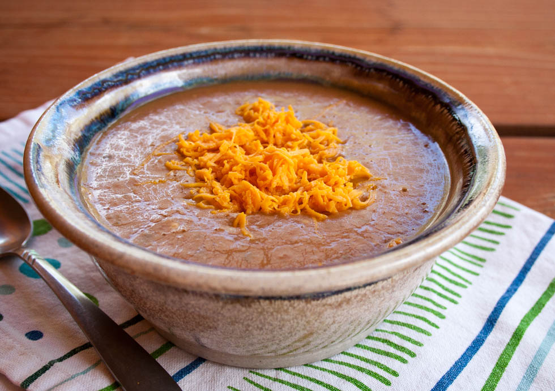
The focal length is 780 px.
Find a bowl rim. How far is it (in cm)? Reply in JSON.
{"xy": [275, 277], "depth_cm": 23.2}
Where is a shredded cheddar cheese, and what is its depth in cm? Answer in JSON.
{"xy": [272, 167], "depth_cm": 29.8}
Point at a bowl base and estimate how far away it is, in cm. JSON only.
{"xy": [265, 358], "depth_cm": 27.9}
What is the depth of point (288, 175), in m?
0.297
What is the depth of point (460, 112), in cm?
32.4
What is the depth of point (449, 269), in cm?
33.6
